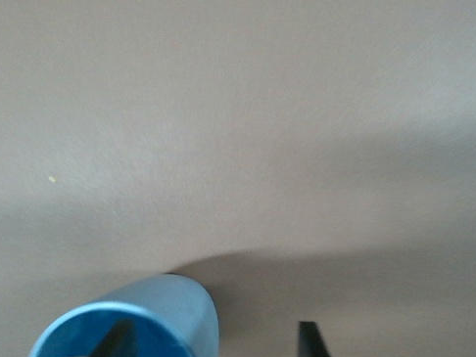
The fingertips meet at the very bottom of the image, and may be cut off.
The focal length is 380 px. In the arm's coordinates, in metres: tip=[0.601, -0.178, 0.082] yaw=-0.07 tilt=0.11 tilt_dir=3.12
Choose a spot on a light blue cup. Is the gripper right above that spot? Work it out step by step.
Light blue cup: at (181, 313)
Going straight down, the gripper lands at: (239, 289)
Offset right in the image ~ -0.017 m
Offset up in the image ~ 0.013 m (measured parallel to the ground, though from here the point appears below the landing spot)
Image right, in the arm's axes = (cos(yaw), sin(yaw)) = (cos(-0.07), sin(-0.07)) = (0.998, -0.070)
Image up, in the arm's axes = (-sin(yaw), cos(yaw)) = (0.070, 0.998)
Move = offset right * image right + offset up * image up = -0.017 * (0.998, -0.070) + 0.013 * (0.070, 0.998) = (-0.016, 0.014) m
Target = tip + move = (0.601, -0.178) + (-0.016, 0.014) = (0.585, -0.164) m
Length of the move = sqrt((-0.016)**2 + 0.014**2) = 0.021 m
Lined up (within 0.02 m)? 0.021 >= 0.02, so no
